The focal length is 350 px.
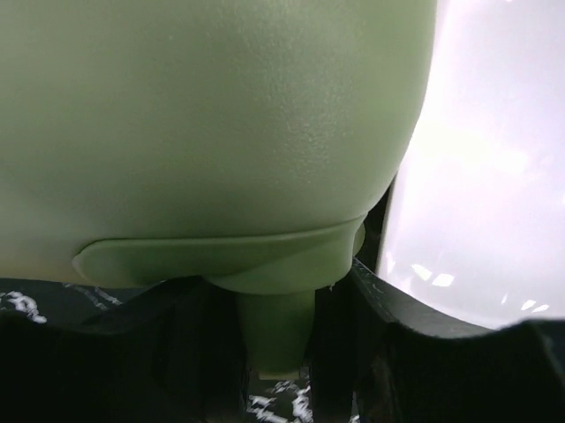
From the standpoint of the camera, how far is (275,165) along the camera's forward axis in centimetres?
7.4

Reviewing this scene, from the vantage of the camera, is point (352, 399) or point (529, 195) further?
point (529, 195)

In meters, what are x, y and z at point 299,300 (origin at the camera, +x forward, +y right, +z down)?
(0.102, 0.005, 0.026)

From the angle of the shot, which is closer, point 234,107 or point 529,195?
point 234,107

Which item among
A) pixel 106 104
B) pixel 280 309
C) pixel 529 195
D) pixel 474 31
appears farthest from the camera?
pixel 529 195

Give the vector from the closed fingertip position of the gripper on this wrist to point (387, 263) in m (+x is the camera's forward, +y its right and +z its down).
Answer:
(0.152, 0.093, 0.024)

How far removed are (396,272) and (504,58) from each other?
18.9 centimetres

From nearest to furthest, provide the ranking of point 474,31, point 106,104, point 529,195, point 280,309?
point 106,104, point 280,309, point 474,31, point 529,195

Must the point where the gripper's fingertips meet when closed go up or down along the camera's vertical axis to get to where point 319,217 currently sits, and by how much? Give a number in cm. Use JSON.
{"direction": "up", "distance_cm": 1.9}

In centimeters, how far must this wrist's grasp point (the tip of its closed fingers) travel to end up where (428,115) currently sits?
19.7

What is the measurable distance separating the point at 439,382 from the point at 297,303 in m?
0.050

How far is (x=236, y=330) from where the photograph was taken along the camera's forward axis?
112mm

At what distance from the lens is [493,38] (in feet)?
0.843

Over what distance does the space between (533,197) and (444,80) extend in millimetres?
124

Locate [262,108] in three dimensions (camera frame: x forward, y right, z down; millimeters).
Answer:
(68, -4, -21)

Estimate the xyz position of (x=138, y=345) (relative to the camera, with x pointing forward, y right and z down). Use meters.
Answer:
(0.063, -0.027, 0.024)

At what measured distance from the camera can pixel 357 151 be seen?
0.079 meters

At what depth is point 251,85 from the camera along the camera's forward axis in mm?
65

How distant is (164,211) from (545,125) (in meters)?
0.310

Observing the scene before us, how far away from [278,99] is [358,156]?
0.024 m

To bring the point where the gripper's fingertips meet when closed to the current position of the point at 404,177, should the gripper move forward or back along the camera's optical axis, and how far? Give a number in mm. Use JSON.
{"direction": "forward", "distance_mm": 135}

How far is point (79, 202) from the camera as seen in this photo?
0.075 metres

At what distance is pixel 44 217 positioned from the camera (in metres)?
0.078

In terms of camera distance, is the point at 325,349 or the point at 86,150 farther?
the point at 325,349

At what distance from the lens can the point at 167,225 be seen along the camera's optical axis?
81mm

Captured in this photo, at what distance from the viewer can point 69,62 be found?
61mm

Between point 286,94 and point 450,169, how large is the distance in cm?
25.4
